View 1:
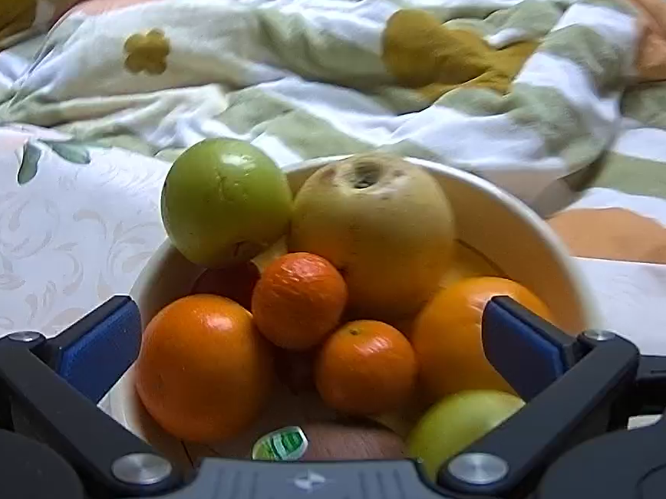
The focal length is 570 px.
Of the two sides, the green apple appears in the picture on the left.
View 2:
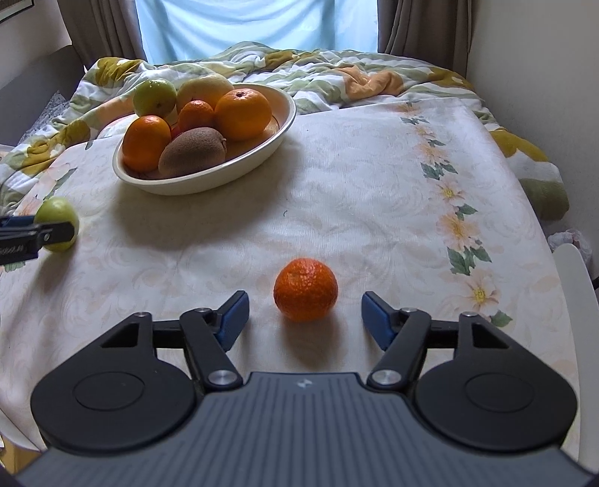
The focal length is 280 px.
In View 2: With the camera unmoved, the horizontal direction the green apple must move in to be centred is right.
